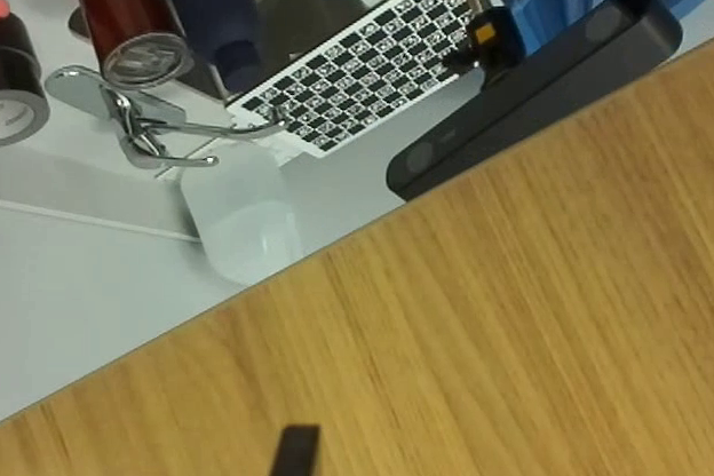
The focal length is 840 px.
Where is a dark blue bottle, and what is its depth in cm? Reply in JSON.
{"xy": [211, 4], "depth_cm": 94.8}
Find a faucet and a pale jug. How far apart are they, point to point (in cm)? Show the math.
Faucet: pixel (137, 123), depth ~ 122.9 cm
Pale jug: pixel (242, 209), depth ~ 139.1 cm
Gap across the image ~ 16.1 cm
Depth gap = 139.1 - 122.9 = 16.2 cm
Straight-line distance = sqrt(gap across the image**2 + depth gap**2) = sqrt(16.1**2 + 16.2**2) = 22.8 cm
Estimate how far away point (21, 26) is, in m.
1.027
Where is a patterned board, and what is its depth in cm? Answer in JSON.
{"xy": [377, 62], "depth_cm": 128.0}
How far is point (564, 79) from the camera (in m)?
0.422
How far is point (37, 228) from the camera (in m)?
1.147
